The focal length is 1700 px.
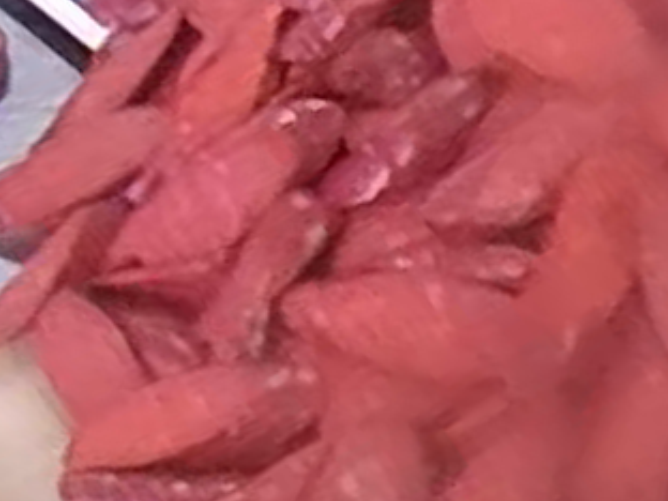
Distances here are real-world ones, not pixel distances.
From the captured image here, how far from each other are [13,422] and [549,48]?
0.815 feet

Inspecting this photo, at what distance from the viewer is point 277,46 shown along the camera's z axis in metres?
0.698

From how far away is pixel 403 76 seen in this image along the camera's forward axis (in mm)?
667

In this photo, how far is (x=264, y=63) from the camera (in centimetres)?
70.6

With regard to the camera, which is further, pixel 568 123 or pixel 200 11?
pixel 200 11

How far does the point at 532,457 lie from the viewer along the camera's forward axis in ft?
1.917

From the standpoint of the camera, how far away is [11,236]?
29.38 inches

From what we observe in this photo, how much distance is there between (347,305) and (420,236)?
0.036 metres

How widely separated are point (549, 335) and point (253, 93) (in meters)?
0.187

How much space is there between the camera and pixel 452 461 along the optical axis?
591mm

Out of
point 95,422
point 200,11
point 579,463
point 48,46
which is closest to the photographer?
point 579,463

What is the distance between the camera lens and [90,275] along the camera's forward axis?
69.1 cm

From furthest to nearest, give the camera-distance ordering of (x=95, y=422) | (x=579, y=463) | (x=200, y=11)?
(x=200, y=11) → (x=95, y=422) → (x=579, y=463)

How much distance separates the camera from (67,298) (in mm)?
683

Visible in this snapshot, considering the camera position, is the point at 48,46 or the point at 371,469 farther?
the point at 48,46

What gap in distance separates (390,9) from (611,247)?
0.148 m

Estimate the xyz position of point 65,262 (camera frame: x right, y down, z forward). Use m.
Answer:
(-0.111, 0.005, 0.699)

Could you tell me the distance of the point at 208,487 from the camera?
0.602 metres

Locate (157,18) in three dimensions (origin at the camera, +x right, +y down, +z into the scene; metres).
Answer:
(-0.082, -0.108, 0.788)

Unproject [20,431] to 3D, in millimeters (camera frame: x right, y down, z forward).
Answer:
(-121, 70, 652)

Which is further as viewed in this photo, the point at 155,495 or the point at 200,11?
the point at 200,11

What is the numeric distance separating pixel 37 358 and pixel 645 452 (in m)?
0.242

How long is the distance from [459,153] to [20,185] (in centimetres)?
22.7
